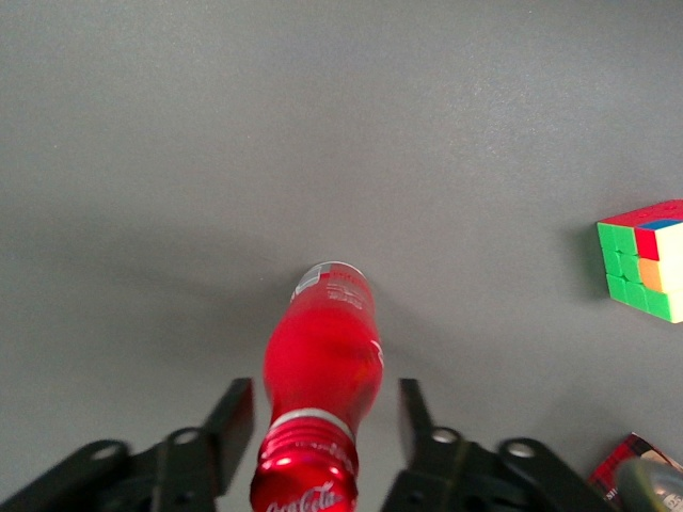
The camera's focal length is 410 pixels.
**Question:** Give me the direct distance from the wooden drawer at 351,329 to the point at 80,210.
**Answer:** I can't find the wooden drawer in this picture.

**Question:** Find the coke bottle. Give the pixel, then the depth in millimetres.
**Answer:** 323,358, 160 mm

